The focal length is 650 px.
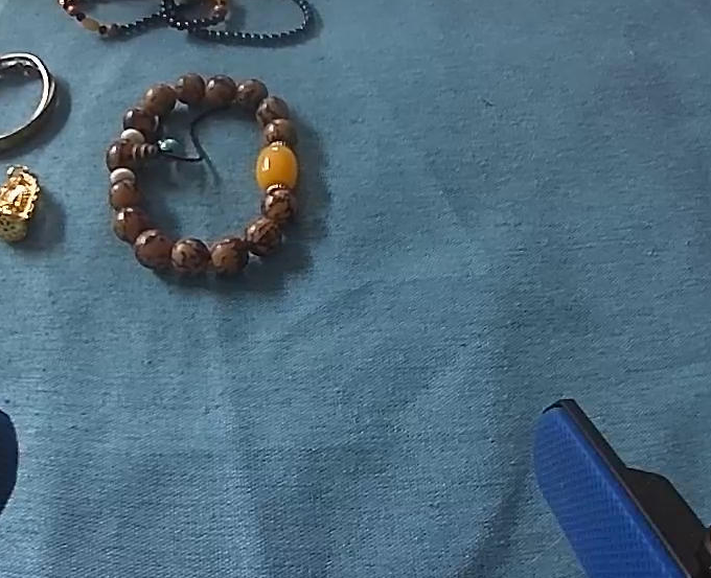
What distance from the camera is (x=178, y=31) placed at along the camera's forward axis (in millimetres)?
243

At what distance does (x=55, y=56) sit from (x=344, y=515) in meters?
0.208

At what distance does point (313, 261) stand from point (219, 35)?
11.2 centimetres

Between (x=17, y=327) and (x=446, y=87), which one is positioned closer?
(x=17, y=327)

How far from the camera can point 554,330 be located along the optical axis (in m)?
0.186

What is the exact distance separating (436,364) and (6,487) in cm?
11.6

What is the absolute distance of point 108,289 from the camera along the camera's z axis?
0.181 meters

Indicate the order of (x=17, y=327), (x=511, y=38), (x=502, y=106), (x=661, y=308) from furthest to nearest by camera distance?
(x=511, y=38)
(x=502, y=106)
(x=661, y=308)
(x=17, y=327)

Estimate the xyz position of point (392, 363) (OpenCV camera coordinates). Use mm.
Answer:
(10, 21, 177)

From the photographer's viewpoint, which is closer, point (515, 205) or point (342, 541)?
point (342, 541)

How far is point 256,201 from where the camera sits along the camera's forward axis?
20.1 centimetres

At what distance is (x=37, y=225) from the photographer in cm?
18.9

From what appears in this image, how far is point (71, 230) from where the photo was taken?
19.0cm

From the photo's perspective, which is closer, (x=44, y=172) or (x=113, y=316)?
(x=113, y=316)

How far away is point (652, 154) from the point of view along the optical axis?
0.745 ft

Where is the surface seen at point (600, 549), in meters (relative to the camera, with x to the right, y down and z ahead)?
(0.039, 0.041, 0.089)

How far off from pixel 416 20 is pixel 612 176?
0.345 ft

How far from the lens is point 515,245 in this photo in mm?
201

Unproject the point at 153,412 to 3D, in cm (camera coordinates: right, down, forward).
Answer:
(-5.3, 3.4, 16.3)

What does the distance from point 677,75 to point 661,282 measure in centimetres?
11.7

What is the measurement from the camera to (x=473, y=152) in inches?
8.61

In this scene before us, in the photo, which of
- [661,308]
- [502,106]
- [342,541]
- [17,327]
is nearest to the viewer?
[342,541]

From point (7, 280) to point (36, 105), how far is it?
8.0cm
